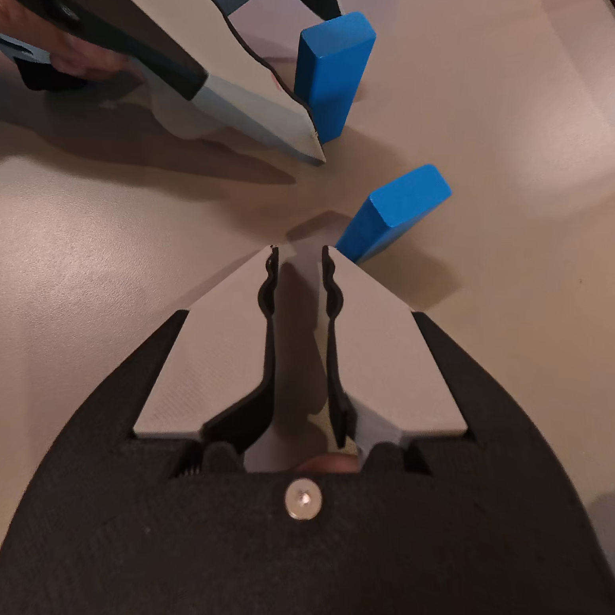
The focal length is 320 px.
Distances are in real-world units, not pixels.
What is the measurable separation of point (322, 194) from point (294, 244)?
3.4 centimetres

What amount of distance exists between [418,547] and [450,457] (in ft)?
0.06

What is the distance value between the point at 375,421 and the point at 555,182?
21.3cm

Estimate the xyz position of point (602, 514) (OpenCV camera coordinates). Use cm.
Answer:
(14.0, 9.7, 16.4)

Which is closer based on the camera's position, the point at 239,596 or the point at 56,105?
the point at 239,596

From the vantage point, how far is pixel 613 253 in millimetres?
191

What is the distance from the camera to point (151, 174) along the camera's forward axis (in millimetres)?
160

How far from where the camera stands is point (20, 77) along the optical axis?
158 millimetres

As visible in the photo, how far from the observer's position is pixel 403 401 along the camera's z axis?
0.235ft

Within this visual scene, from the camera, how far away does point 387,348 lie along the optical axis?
0.08m

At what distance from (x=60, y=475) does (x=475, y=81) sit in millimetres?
275

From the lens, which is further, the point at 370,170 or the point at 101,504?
the point at 370,170

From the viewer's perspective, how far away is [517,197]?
189mm

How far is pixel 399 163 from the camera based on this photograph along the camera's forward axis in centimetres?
18.2

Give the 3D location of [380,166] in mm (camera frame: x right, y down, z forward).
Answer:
(42, -83, 180)

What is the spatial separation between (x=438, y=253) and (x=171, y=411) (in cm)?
15.6

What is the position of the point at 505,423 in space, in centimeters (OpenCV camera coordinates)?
(4.0, 2.3, 6.8)

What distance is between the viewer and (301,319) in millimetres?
159

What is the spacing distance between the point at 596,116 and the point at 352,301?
0.811 ft

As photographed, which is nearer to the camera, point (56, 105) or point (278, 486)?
point (278, 486)

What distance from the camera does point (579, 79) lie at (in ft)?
0.69
